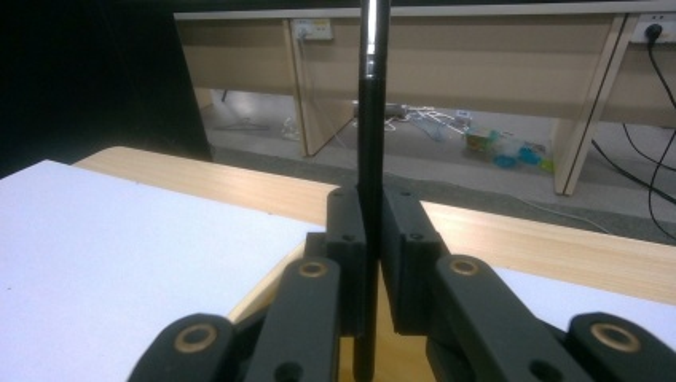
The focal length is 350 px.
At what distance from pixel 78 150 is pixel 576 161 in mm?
1648

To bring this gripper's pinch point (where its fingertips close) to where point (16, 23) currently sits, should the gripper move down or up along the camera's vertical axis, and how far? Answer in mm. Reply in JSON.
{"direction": "up", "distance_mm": 385}

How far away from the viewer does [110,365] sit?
0.227 m

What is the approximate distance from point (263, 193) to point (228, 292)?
0.523ft

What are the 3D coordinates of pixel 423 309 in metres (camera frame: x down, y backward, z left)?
(0.027, -0.078, -0.019)

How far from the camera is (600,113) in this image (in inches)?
46.00

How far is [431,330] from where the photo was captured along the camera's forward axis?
7.5cm

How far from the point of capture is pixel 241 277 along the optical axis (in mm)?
283

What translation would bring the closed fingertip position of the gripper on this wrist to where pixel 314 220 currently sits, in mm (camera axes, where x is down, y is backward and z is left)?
(24, -243, 32)

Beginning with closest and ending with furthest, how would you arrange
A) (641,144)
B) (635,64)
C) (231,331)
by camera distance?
(231,331), (635,64), (641,144)

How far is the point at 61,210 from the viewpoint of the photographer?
38.3 centimetres

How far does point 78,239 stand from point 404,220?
0.374m

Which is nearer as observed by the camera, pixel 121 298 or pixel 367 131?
pixel 367 131

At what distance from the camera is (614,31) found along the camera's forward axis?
103.8 centimetres

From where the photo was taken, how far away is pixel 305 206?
38.2 centimetres

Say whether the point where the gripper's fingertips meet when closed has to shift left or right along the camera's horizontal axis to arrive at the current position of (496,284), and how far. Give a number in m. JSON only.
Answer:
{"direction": "right", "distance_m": 0.020}

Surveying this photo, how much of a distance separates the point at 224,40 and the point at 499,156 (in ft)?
4.528

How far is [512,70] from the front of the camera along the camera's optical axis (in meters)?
1.224

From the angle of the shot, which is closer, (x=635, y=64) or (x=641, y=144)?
(x=635, y=64)

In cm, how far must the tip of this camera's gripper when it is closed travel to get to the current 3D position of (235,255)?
22.2

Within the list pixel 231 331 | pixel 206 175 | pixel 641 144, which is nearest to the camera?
pixel 231 331

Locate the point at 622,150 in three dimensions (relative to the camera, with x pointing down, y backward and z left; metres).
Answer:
(-0.193, -1.639, -1.358)

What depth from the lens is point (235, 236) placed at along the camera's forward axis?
326 mm

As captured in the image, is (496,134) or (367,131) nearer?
(367,131)

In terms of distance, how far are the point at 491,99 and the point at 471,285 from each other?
1.418m

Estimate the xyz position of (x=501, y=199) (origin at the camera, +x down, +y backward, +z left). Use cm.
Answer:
(3.7, -140.1, -66.3)

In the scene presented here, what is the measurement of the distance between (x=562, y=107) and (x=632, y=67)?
8.39 inches
